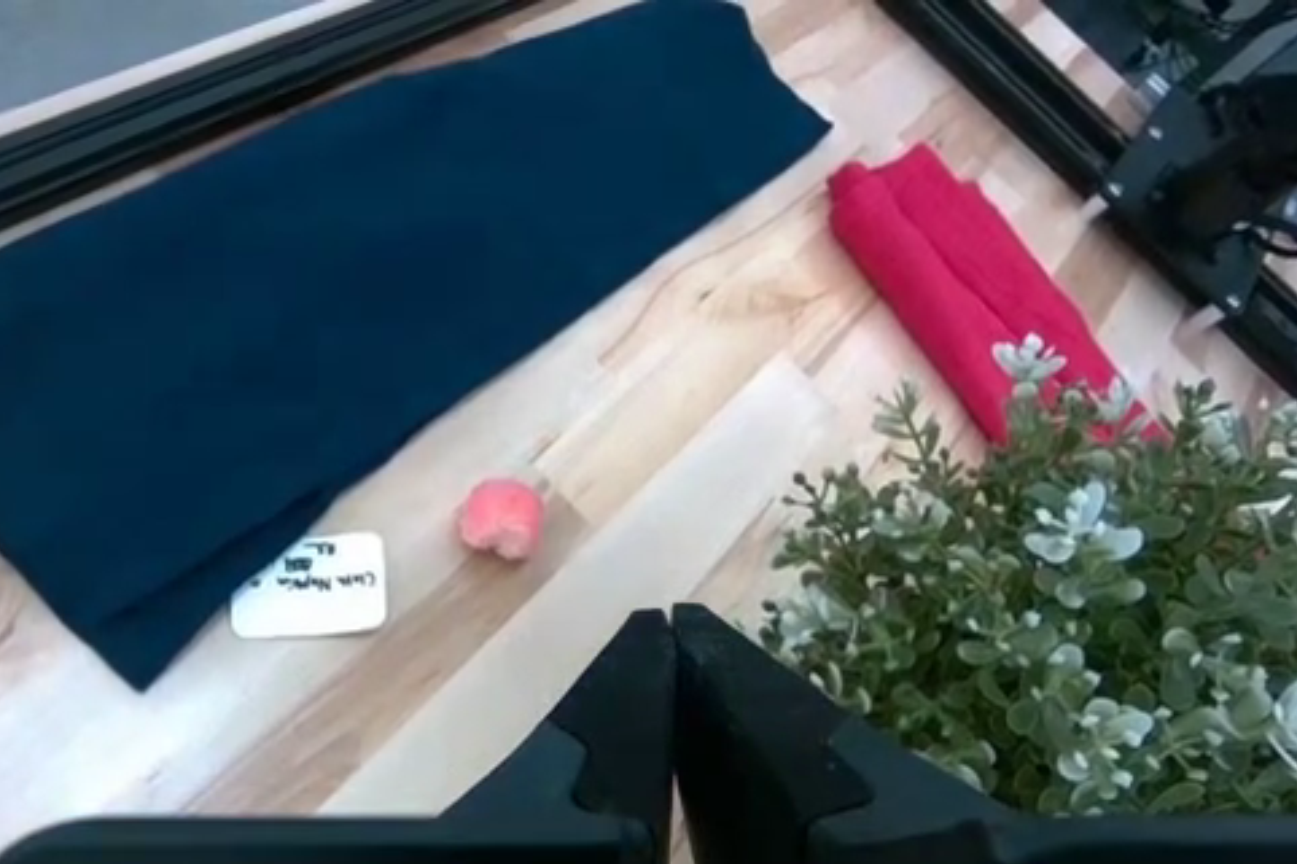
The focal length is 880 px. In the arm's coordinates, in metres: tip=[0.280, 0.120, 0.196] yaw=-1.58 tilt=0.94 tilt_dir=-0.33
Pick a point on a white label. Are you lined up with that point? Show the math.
White label: at (308, 582)
Going straight down, the gripper lands at: (370, 851)
Gap right in the picture ≈ -0.032 m
Gap up in the picture ≈ 0.083 m
Picture right, in the arm's axes = (cos(yaw), sin(yaw)) = (cos(-1.58), sin(-1.58)) = (-0.009, -1.000)
Picture up, in the arm's axes = (-sin(yaw), cos(yaw)) = (1.000, -0.009)
Move = gap right × picture right + gap up × picture up = -0.032 × (-0.009, -1.000) + 0.083 × (1.000, -0.009) = (0.083, 0.031) m
Goal = tip + move = (0.280, 0.120) + (0.083, 0.031) = (0.363, 0.151) m
Distance to move = √(0.083² + 0.031²) = 0.089 m
Lined up (within 0.02 m)? 0.089 ≥ 0.02, so no
